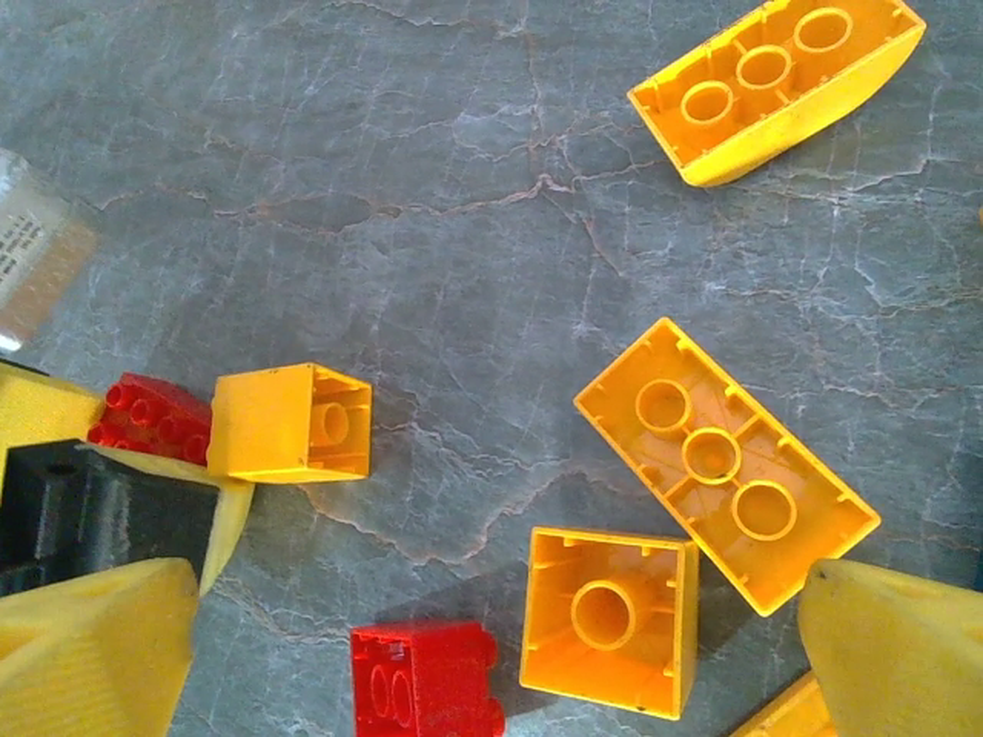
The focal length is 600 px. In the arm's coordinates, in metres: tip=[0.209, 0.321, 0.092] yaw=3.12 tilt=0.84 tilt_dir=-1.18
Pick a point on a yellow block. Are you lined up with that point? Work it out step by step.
Yellow block: at (292, 423)
Going straight down, the gripper lands at: (572, 578)
Offset right in the image ≈ -0.084 m
Offset up in the image ≈ 0.041 m
Image right, in the arm's axes = (cos(yaw), sin(yaw)) = (cos(3.12), sin(3.12)) = (-1.000, 0.022)
Image up, in the arm's axes = (-sin(yaw), cos(yaw)) = (-0.022, -1.000)
Move = offset right × image right + offset up × image up = -0.084 × (-1.000, 0.022) + 0.041 × (-0.022, -1.000) = (0.083, -0.043) m
Goal = tip + move = (0.209, 0.321) + (0.083, -0.043) = (0.292, 0.278) m
Distance to move = √(0.083² + (-0.043)²) = 0.093 m
Lined up (within 0.02 m)? 0.093 ≥ 0.02, so no
